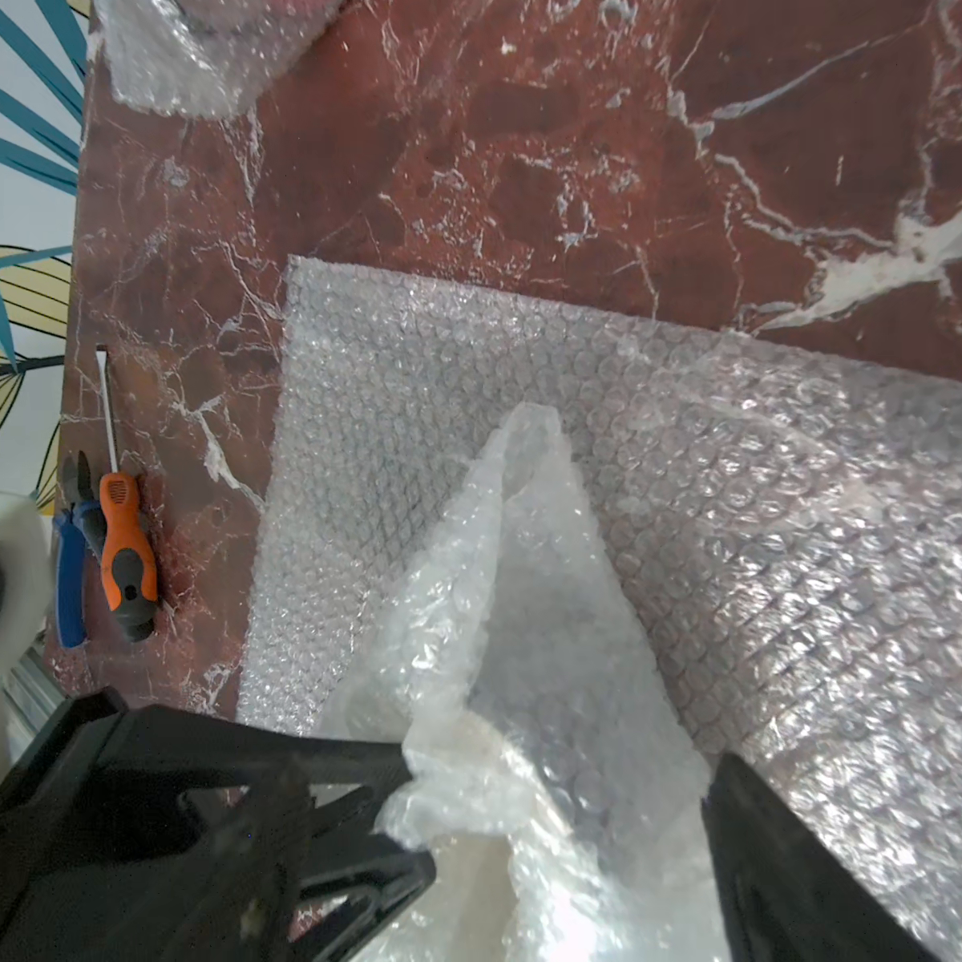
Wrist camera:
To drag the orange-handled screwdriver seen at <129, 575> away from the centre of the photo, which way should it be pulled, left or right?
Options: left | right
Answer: left
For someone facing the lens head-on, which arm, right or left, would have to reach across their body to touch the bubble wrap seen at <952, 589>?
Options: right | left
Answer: right
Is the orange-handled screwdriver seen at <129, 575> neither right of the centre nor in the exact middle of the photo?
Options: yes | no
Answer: yes
